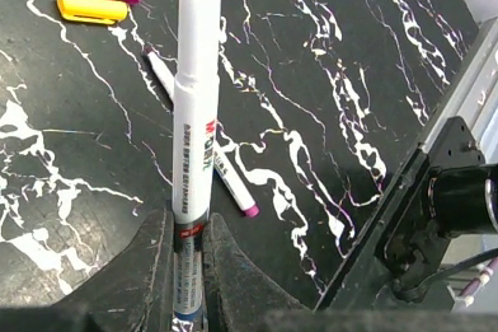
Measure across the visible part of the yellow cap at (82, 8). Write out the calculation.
Physical size: about 4.2 cm
Edge pixels: (57, 4), (126, 15)
Size in pixels = sqrt((126 - 57)^2 + (15 - 4)^2) = 70 px
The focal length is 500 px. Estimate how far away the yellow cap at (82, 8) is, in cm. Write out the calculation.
Distance = focal length * physical size / size in pixels = 500 * 4.2 / 70 = 30.0 cm
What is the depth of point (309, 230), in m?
0.379
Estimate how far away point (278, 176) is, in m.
0.369
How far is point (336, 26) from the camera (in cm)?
42.9
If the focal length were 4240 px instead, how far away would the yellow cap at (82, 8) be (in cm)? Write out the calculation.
Distance = focal length * physical size / size in pixels = 4240 * 4.2 / 70 = 254.4 cm
